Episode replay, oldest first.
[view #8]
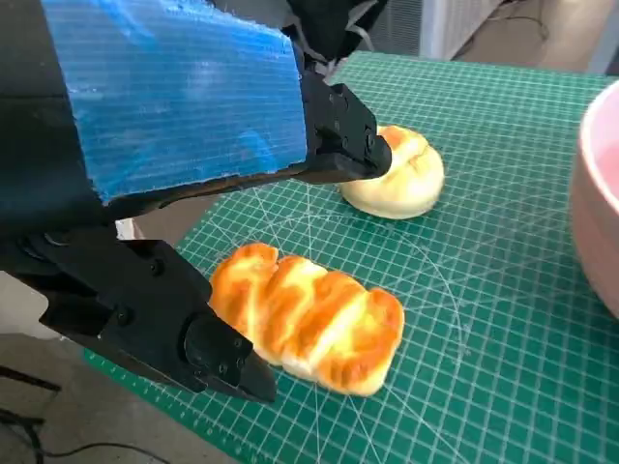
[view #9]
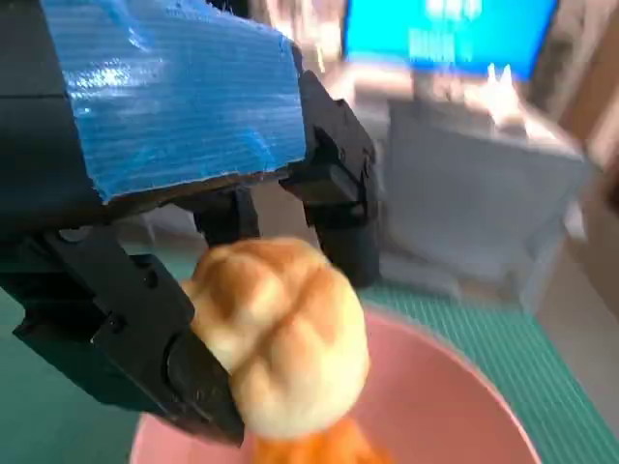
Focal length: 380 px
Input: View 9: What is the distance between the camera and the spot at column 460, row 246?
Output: Looking through the camera, the spot at column 460, row 246 is about 1027 mm away.
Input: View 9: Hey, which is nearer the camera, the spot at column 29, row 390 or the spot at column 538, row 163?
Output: Looking at the spot at column 29, row 390 and the spot at column 538, row 163, what sits nearer the lens is the spot at column 29, row 390.
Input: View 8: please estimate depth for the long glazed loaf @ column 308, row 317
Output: From the lens, the long glazed loaf @ column 308, row 317 is about 191 mm away.
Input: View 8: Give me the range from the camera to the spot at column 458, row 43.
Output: The spot at column 458, row 43 is at a depth of 1820 mm.
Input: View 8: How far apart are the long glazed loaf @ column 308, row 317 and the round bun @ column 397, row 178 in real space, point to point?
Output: The 3D distance between the long glazed loaf @ column 308, row 317 and the round bun @ column 397, row 178 comes to 120 mm.
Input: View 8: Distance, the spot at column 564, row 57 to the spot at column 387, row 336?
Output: The direct distance between the spot at column 564, row 57 and the spot at column 387, row 336 works out to 2066 mm.
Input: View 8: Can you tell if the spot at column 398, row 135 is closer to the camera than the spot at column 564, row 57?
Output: Yes
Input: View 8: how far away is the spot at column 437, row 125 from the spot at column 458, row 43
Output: The Euclidean distance from the spot at column 458, row 43 to the spot at column 437, row 125 measures 1790 mm.
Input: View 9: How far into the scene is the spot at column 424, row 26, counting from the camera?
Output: In camera coordinates, the spot at column 424, row 26 has a depth of 938 mm.
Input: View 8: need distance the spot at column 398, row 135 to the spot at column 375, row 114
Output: Taking depth into account, the spot at column 398, row 135 and the spot at column 375, row 114 are 117 mm apart.
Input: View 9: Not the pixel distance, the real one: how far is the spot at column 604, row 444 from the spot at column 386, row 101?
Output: Measured in 3D, the distance from the spot at column 604, row 444 to the spot at column 386, row 101 is 922 mm.
